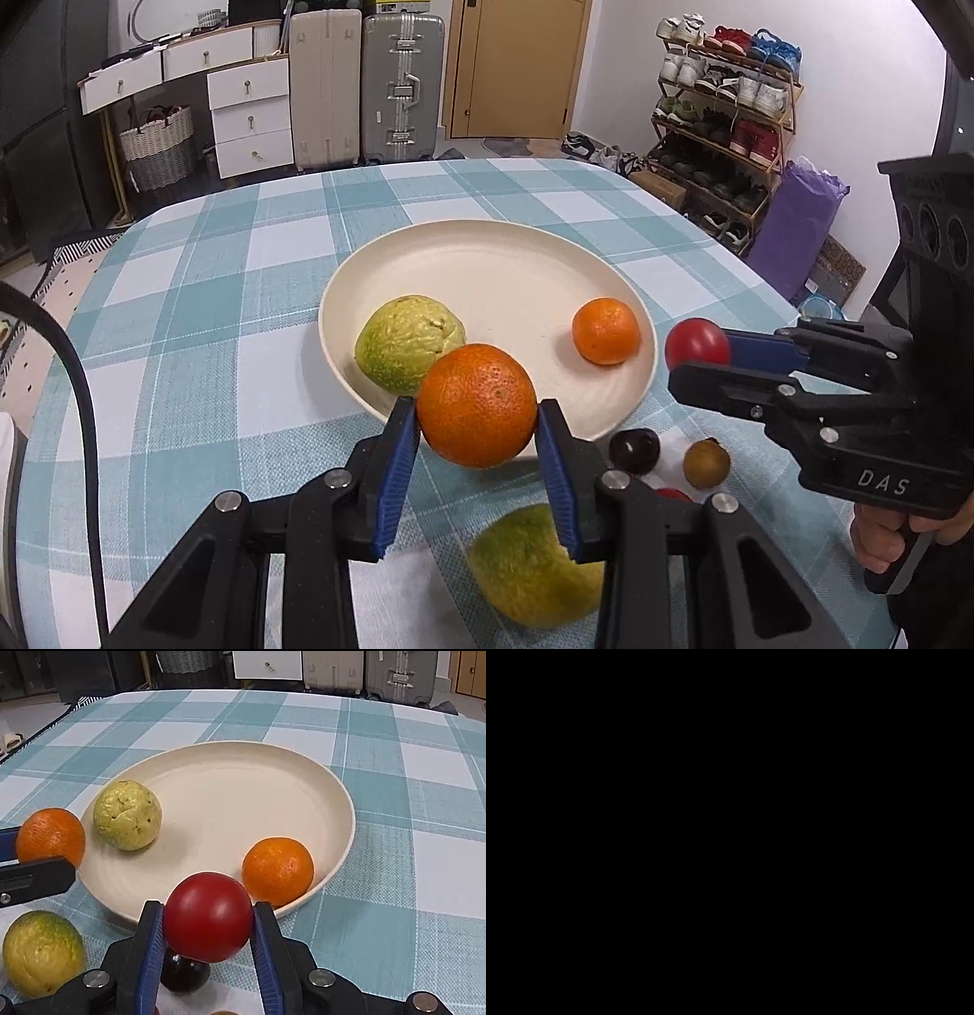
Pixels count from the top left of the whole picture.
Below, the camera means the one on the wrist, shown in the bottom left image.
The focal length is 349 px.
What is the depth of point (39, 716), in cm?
207.7
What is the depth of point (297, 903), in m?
0.166
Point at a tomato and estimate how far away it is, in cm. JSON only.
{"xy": [207, 917], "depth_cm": 10.6}
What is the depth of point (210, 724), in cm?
40.7
